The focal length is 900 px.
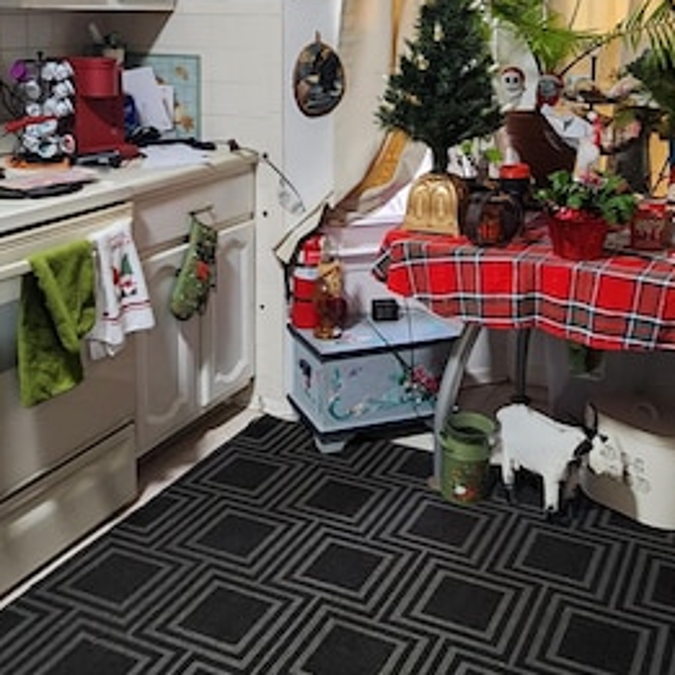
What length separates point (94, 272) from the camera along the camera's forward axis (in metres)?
2.14

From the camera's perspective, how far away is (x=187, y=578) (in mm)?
2279

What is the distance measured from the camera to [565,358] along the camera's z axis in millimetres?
2902

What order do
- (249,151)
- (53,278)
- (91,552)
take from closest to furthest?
(53,278) < (91,552) < (249,151)

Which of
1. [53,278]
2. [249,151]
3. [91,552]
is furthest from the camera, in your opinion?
[249,151]

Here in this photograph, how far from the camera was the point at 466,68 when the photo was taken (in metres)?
2.38

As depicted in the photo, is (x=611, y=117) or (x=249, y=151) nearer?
(x=611, y=117)

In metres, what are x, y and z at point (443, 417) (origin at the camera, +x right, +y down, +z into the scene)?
(0.29, 0.20, 2.53)

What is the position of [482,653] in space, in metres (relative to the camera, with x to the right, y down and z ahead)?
(0.31, 0.63, 2.04)

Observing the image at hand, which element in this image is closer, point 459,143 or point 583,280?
point 583,280

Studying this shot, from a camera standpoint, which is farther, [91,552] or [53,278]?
[91,552]

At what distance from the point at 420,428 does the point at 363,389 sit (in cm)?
27

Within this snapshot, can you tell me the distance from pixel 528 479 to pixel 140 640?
1.14 m

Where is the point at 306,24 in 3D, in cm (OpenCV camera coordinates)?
(-10, -99, 272)

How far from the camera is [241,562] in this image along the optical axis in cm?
233

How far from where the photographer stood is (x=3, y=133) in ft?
8.59

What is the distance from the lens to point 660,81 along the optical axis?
2321 millimetres

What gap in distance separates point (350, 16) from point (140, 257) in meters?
1.06

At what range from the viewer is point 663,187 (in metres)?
2.37

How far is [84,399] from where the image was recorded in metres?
2.30

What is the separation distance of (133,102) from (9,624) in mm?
1528

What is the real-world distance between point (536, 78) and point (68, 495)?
1671 millimetres

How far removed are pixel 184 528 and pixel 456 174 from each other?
1183mm
